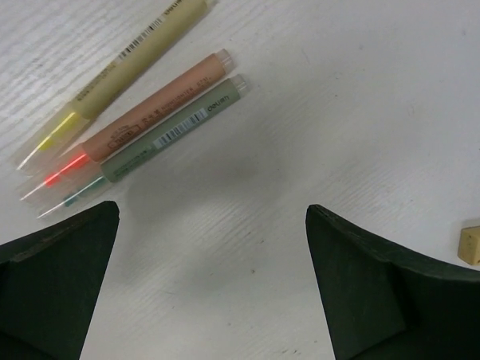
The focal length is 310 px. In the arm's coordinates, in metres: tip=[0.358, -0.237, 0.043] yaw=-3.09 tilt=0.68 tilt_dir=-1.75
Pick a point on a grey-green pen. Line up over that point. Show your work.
Grey-green pen: at (78, 186)
Where the gripper would land: (205, 197)
Offset right in the image ≈ -0.064 m
Offset up in the image ≈ 0.009 m
Image right, in the arm's axes = (cos(yaw), sin(yaw)) = (cos(-3.09), sin(-3.09)) = (-0.999, -0.052)
Image up, in the arm's axes = (-sin(yaw), cos(yaw)) = (0.052, -0.999)
Move = offset right × image right + offset up × image up = -0.064 × (-0.999, -0.052) + 0.009 × (0.052, -0.999) = (0.064, -0.006) m
Target = tip + move = (0.358, -0.237) + (0.064, -0.006) = (0.422, -0.243) m
Distance to move = √(0.064² + (-0.006)²) = 0.064 m
Lined up before the move (within 0.02 m)? 0.064 ≥ 0.02, so no
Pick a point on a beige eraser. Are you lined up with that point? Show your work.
Beige eraser: at (470, 236)
Where the gripper would land: (205, 197)
Offset right in the image ≈ 0.169 m
Offset up in the image ≈ -0.034 m
Image right, in the arm's axes = (cos(yaw), sin(yaw)) = (cos(-3.09), sin(-3.09)) = (-0.999, -0.052)
Image up, in the arm's axes = (-sin(yaw), cos(yaw)) = (0.052, -0.999)
Move = offset right × image right + offset up × image up = 0.169 × (-0.999, -0.052) + (-0.034) × (0.052, -0.999) = (-0.171, 0.025) m
Target = tip + move = (0.358, -0.237) + (-0.171, 0.025) = (0.187, -0.212) m
Distance to move = √((-0.171)² + 0.025²) = 0.173 m
Lined up (within 0.02 m)? 0.173 ≥ 0.02, so no
